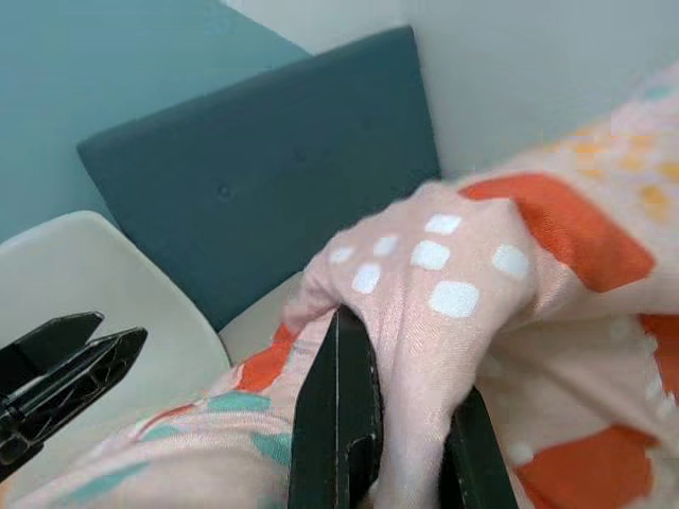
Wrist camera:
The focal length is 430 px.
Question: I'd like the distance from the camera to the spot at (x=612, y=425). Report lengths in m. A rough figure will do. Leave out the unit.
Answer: 0.11

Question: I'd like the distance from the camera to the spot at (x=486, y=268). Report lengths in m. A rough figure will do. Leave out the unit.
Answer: 0.08

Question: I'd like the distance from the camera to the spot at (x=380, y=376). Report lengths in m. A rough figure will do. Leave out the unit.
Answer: 0.07

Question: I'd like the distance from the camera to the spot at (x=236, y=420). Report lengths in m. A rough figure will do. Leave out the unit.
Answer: 0.10

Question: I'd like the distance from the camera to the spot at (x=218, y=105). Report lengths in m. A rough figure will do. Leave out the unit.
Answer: 0.90

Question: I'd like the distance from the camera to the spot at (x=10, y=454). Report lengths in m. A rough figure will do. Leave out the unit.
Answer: 0.18

